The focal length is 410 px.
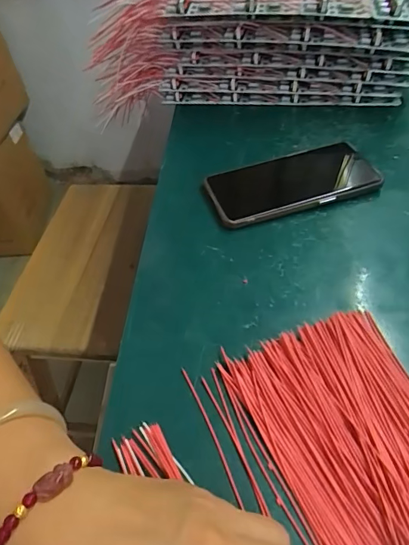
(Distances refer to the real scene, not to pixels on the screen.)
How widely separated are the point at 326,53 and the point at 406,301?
31.6 cm

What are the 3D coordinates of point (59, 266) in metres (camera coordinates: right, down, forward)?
(-0.236, -0.009, 0.670)

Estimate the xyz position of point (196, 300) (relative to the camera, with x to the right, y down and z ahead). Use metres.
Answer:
(-0.006, 0.023, 0.329)

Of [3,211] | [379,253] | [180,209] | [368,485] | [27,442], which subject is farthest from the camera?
[3,211]

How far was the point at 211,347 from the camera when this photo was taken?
0.30 metres

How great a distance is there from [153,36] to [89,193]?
33.6 cm

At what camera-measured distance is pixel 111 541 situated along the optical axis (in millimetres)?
167

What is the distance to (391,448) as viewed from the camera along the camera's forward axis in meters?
0.24

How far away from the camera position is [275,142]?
46.6 centimetres

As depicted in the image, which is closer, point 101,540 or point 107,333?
point 101,540

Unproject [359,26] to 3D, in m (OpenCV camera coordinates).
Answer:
(0.167, -0.264, 0.441)

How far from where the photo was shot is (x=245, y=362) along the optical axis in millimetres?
288

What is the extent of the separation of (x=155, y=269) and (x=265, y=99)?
0.30 m

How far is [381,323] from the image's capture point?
0.31 m

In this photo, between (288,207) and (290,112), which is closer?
(288,207)

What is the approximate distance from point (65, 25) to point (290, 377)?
4.042 feet

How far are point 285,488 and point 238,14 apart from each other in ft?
1.52

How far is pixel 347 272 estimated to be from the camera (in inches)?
13.53

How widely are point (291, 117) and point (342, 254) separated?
0.754ft

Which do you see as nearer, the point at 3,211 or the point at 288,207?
the point at 288,207

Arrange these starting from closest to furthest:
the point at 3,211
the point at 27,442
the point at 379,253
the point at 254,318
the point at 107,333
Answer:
1. the point at 27,442
2. the point at 254,318
3. the point at 379,253
4. the point at 107,333
5. the point at 3,211

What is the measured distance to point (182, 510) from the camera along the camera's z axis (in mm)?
179

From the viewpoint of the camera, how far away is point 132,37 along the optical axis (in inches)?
20.95
